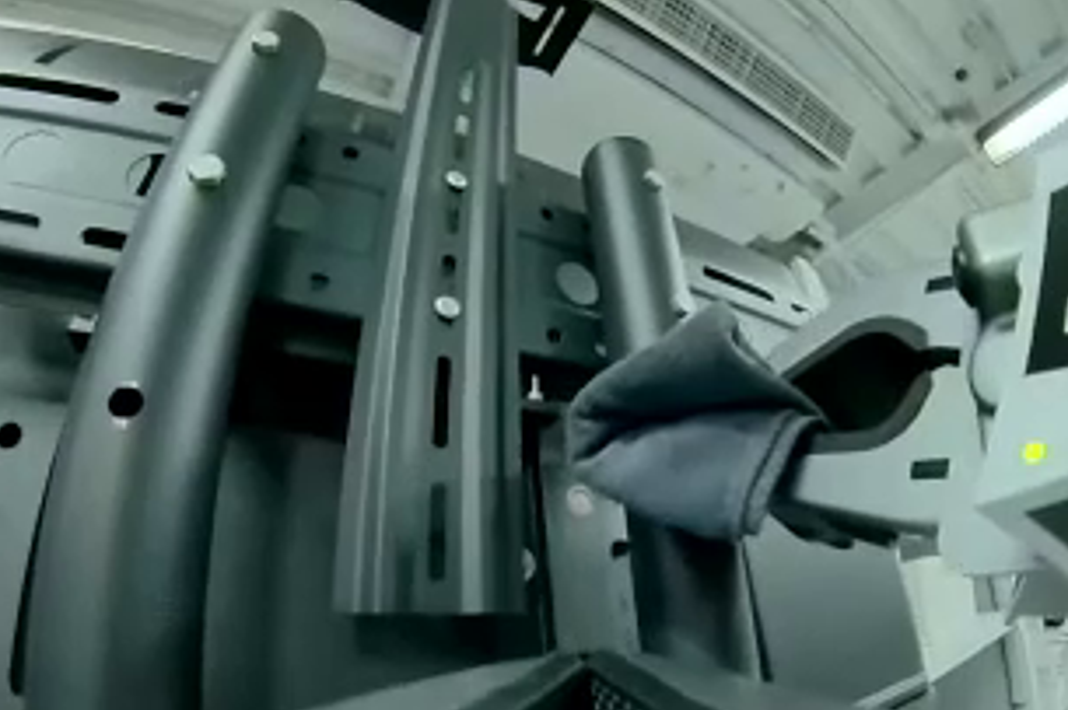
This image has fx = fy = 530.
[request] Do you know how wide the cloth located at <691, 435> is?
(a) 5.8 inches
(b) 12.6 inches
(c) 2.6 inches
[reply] c
